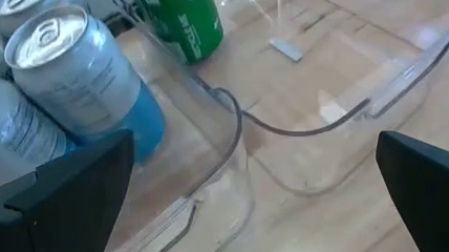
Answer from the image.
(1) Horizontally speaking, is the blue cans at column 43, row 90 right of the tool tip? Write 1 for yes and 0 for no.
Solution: 0
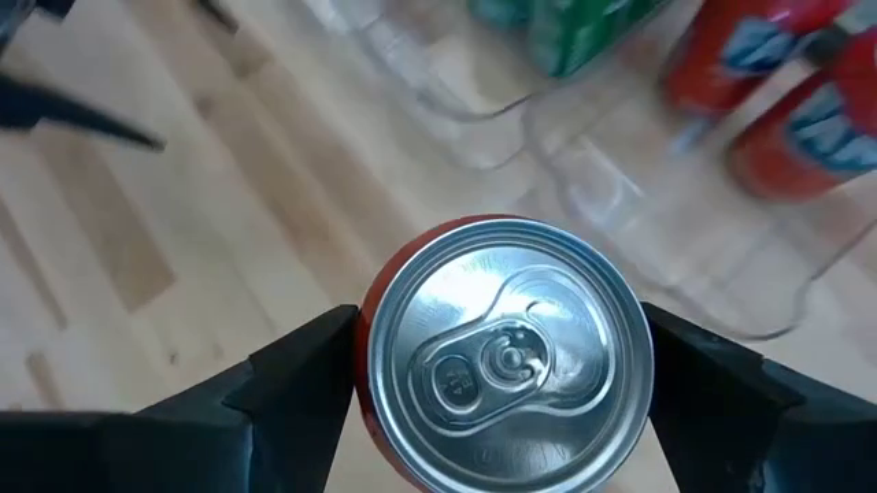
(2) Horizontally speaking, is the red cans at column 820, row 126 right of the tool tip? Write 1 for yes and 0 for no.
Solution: 1
